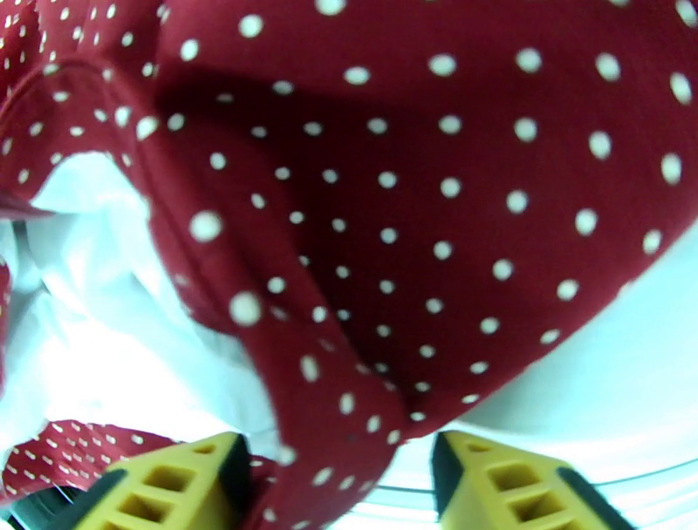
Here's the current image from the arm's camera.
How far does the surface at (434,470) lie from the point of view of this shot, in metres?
0.088m

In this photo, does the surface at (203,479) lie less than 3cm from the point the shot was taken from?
no

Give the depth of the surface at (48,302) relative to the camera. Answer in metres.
0.122m

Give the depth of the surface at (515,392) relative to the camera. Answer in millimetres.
90mm

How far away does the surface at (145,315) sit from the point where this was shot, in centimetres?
10.6cm

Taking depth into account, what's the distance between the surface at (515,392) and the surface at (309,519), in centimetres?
6.4cm

